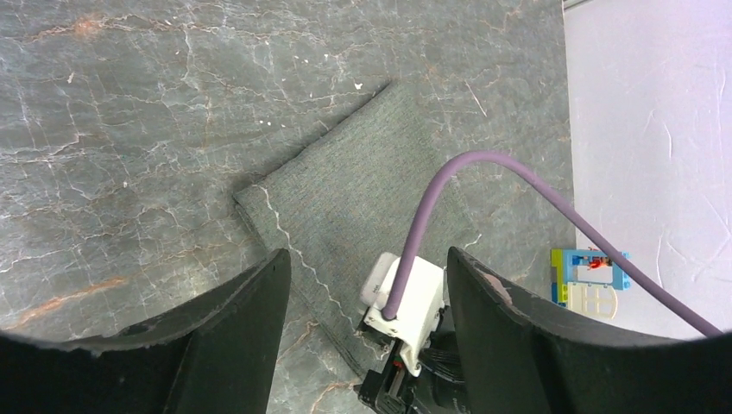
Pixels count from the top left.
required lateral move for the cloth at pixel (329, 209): Left
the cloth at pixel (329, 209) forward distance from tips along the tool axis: 14.6 cm
